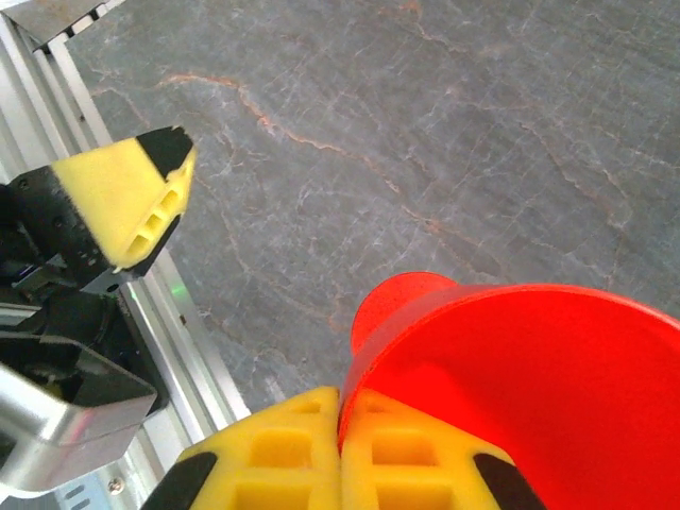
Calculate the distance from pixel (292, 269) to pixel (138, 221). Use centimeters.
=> About 15.1 centimeters apart.
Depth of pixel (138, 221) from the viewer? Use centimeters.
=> Pixel (138, 221) sits about 17.3 centimeters away.
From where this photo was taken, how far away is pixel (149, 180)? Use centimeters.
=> Close to 17.6 centimeters.
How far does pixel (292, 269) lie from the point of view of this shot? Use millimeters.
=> The camera is 314 millimeters from pixel (292, 269).
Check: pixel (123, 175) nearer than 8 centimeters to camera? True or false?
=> false
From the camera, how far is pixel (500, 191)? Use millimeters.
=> It's roughly 297 millimeters from the lens.
